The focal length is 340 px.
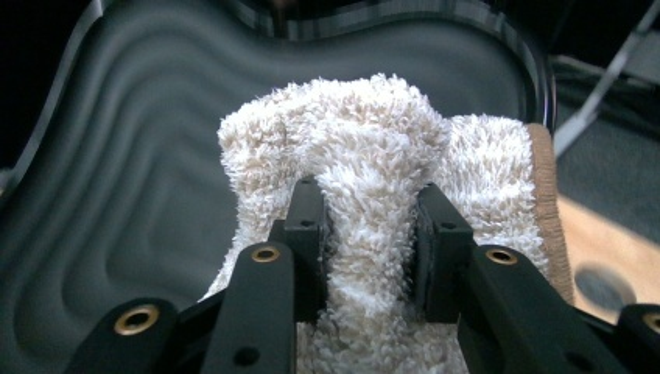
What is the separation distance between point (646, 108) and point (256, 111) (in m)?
2.007

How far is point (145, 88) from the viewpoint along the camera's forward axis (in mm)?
205

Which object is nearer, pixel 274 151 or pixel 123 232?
pixel 274 151

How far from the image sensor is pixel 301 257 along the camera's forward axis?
7.6 centimetres

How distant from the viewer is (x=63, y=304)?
0.575 feet

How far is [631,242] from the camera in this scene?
34.6 cm

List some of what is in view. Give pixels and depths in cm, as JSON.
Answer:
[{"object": "towel", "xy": [374, 170], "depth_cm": 9.2}]

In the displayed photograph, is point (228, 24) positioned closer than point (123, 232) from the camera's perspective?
No

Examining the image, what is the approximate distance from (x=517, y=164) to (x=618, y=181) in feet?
4.844

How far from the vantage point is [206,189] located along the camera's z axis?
0.587 feet

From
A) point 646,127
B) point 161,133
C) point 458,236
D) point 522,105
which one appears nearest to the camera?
point 458,236

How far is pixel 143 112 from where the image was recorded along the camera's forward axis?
0.655 feet

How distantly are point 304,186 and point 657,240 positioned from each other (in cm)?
140.4

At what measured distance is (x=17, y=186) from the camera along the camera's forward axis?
19.7 cm

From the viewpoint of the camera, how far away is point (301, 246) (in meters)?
0.076

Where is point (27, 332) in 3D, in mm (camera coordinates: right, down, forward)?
(-156, 75, 174)

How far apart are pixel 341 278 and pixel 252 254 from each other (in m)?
0.025

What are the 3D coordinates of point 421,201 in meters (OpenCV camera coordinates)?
(0.024, 0.004, 0.089)
